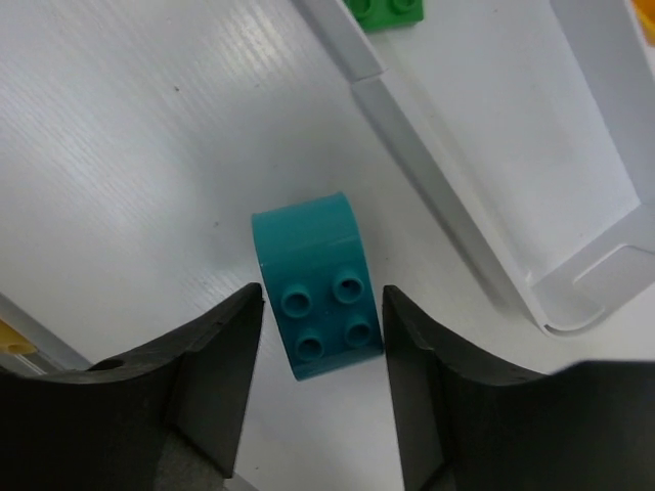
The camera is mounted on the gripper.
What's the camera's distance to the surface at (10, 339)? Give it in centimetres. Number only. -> 17.0
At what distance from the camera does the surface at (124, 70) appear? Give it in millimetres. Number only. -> 144
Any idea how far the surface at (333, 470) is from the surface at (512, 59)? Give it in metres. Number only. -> 0.223
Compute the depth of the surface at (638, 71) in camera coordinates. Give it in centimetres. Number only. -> 14.8
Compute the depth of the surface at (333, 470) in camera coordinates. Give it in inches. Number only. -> 8.7
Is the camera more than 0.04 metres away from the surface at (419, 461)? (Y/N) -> Y
